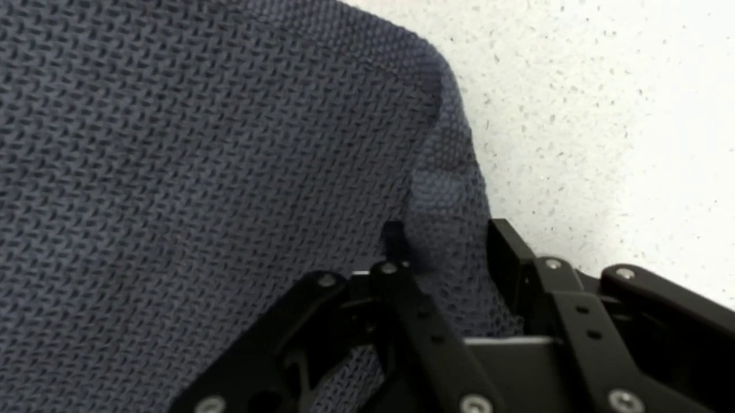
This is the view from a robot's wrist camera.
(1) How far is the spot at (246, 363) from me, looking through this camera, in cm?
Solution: 9
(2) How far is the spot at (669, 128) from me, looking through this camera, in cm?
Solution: 20
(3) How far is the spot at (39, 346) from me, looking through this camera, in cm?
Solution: 15
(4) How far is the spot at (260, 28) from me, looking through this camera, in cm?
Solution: 15
